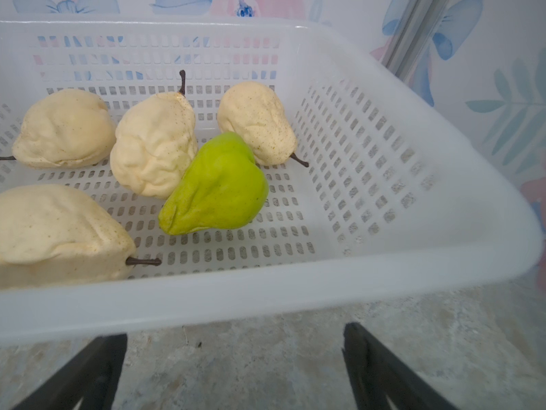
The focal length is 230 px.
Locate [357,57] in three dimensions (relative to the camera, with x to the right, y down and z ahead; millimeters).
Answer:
(68, -115, 204)

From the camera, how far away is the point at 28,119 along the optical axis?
0.520ft

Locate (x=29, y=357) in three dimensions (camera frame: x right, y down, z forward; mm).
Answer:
(-154, 91, 123)

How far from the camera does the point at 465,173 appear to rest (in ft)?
0.430

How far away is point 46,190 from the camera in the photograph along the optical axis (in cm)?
11.7

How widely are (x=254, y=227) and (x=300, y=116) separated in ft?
0.455

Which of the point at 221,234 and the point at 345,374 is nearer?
the point at 345,374

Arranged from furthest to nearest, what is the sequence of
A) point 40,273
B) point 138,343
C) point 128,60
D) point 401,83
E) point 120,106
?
1. point 120,106
2. point 128,60
3. point 401,83
4. point 138,343
5. point 40,273

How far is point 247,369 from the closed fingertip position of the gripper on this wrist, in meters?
0.067

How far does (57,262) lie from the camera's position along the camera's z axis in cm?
10.8

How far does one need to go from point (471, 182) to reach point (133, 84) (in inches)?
11.62

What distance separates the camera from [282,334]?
0.159 m

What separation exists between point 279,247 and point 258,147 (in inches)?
3.61

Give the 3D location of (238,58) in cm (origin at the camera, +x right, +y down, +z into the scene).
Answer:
(-4.0, -15.0, 24.9)

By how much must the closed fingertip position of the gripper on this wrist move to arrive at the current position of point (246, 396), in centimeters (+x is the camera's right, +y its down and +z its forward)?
(-0.2, 5.5, 4.0)

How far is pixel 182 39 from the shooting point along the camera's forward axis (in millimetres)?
226

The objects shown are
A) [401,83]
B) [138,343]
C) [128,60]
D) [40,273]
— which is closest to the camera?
[40,273]

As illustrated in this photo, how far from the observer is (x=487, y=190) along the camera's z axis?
0.406ft

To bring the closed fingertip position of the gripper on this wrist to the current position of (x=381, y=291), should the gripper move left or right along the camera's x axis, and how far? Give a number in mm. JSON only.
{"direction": "right", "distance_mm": 53}

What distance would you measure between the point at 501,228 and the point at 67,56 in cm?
35.4

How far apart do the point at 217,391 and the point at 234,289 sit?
3.71 inches

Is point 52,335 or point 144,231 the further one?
point 144,231

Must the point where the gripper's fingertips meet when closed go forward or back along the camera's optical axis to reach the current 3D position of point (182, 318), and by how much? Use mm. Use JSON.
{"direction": "back", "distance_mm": 23}

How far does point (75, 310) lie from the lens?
0.210ft

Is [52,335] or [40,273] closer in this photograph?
[52,335]

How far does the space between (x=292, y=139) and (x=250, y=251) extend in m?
0.108

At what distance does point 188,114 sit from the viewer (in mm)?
187
